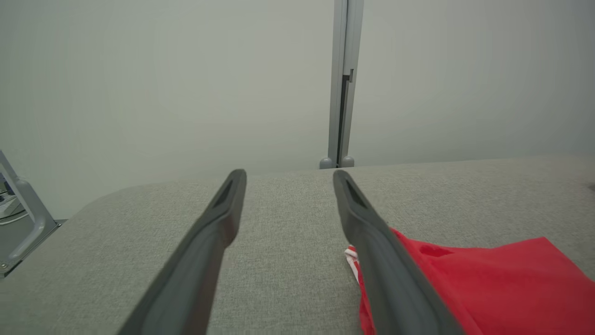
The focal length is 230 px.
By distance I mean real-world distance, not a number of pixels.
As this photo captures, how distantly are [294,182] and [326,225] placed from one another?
12.6 centimetres

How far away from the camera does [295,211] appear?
0.319 metres

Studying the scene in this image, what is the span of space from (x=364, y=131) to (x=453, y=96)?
0.899 ft

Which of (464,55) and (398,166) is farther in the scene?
(464,55)

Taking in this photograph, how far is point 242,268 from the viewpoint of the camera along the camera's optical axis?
0.780ft

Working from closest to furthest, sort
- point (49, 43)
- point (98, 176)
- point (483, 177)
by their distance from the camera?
1. point (483, 177)
2. point (49, 43)
3. point (98, 176)

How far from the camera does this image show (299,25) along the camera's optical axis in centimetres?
54.6

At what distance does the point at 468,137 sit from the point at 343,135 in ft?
1.346

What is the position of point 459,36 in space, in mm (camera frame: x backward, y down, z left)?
(-574, -317, -423)

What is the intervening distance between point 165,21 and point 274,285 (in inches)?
24.34

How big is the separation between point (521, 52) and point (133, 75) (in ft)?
3.458

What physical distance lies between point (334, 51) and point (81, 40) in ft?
2.074

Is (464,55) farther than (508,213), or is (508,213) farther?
(464,55)

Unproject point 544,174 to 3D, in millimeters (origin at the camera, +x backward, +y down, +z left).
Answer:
(-380, 30, -437)

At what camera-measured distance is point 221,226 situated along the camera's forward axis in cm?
7.3

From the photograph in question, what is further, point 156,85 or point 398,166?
point 156,85

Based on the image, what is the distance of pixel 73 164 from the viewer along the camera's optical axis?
690 mm

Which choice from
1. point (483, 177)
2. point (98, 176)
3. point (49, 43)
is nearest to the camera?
point (483, 177)

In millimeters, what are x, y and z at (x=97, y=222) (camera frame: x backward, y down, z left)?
(-332, 98, 304)

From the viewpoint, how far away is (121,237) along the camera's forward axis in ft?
0.959

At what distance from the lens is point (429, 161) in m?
0.750

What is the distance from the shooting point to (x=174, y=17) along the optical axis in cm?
52.3

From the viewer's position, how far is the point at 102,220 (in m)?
0.334
